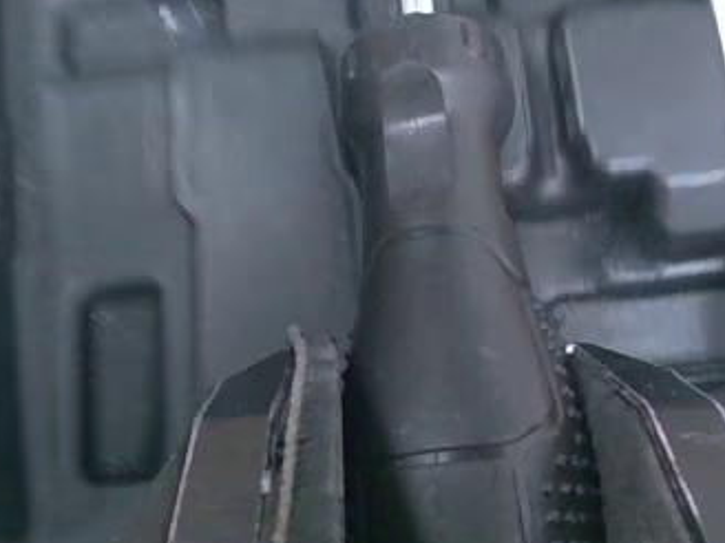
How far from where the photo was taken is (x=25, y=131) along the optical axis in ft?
0.448

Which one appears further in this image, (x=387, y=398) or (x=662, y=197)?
(x=662, y=197)

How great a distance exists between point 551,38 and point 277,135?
0.042 m

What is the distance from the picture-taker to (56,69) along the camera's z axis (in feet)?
0.464

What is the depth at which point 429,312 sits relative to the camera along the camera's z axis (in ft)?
0.274

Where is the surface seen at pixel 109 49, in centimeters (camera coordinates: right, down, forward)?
(-4.1, -3.6, 14.3)

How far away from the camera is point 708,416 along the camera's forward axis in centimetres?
7.2

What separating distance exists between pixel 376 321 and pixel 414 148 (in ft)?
0.063

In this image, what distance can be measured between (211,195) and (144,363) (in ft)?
0.087

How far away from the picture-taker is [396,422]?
79 millimetres

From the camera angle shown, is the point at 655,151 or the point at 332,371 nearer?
the point at 332,371

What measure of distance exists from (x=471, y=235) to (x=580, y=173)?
3.8cm

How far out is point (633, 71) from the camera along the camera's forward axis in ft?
0.396

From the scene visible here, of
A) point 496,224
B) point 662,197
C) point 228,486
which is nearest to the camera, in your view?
point 228,486

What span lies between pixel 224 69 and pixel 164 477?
0.075m

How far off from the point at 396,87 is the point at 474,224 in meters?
0.018

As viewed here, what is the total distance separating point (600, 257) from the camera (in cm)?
11.7

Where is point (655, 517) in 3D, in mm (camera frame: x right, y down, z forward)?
(23, 19, 66)

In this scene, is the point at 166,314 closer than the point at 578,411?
No

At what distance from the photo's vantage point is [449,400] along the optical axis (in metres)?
0.078

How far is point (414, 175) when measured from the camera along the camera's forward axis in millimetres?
91

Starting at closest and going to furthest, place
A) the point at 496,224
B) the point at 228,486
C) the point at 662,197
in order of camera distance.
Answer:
the point at 228,486
the point at 496,224
the point at 662,197

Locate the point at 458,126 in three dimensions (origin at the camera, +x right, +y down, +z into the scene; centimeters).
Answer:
(1.0, -1.5, 9.3)
